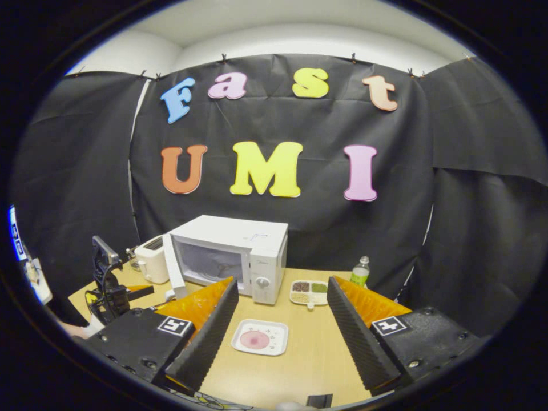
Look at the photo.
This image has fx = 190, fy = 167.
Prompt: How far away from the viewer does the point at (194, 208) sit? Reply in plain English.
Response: The point at (194, 208) sits about 0.990 m away.

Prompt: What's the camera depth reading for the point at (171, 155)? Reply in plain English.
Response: Maybe 0.949 m.

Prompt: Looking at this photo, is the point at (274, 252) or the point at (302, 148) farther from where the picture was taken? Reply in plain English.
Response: The point at (302, 148) is more distant.

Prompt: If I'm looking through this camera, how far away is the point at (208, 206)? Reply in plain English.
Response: Roughly 0.975 m from the viewpoint.

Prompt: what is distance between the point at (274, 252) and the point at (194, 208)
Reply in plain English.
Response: About 0.680 m apart.

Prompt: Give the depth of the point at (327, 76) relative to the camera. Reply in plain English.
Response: Roughly 0.754 m.

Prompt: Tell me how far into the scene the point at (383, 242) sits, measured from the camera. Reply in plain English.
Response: Its depth is about 0.864 m.

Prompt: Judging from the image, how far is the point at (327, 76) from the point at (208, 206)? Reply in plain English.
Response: Around 1.104 m.

